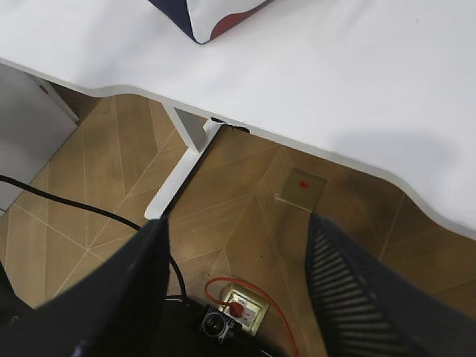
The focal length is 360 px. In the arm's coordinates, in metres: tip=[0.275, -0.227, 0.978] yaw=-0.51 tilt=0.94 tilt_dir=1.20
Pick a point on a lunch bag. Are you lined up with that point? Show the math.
Lunch bag: pixel (216, 15)
Spot straight below the gripper: (276, 310)
Gap right in the image ~ -0.047 m
Gap up in the image ~ 0.319 m
Image right, in the arm's axes = (cos(yaw), sin(yaw)) = (cos(-0.51), sin(-0.51)) = (0.873, -0.488)
Image up, in the arm's axes = (-sin(yaw), cos(yaw)) = (0.488, 0.873)
Move = gap right * image right + gap up * image up = -0.047 * (0.873, -0.488) + 0.319 * (0.488, 0.873) = (0.115, 0.301) m
New position = tip + move = (0.275, -0.227) + (0.115, 0.301) = (0.390, 0.074) m
Length of the move = sqrt(0.115**2 + 0.301**2) = 0.322 m
Lined up (within 0.02 m)? 0.322 >= 0.02, so no
